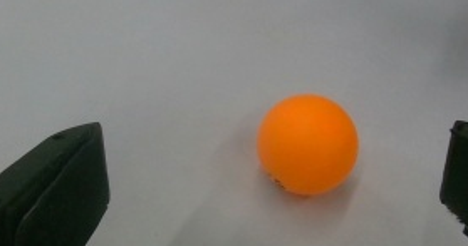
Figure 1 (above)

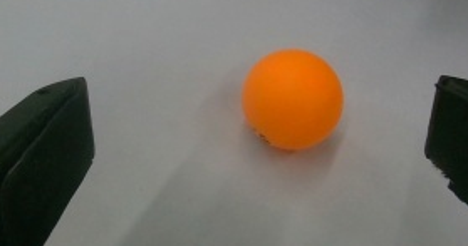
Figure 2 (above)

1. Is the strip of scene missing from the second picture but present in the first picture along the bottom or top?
Top
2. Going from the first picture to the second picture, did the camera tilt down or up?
Down
